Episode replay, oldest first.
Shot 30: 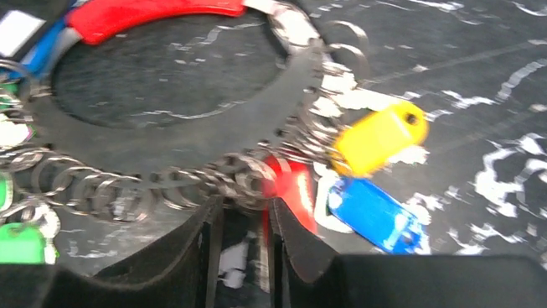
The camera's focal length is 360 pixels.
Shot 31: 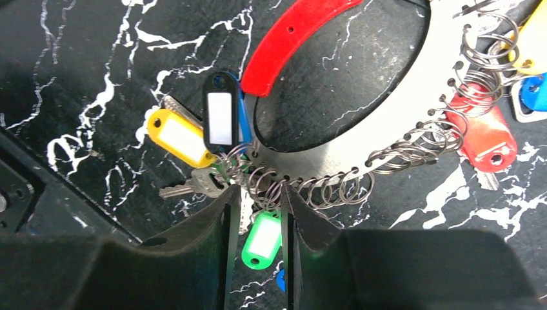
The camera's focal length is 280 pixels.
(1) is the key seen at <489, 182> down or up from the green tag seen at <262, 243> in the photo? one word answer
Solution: Up
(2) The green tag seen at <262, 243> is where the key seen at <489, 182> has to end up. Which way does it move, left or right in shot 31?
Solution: Left
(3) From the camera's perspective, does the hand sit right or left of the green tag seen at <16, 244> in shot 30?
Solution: Right
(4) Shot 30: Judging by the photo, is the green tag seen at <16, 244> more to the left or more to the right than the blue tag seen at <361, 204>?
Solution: Left
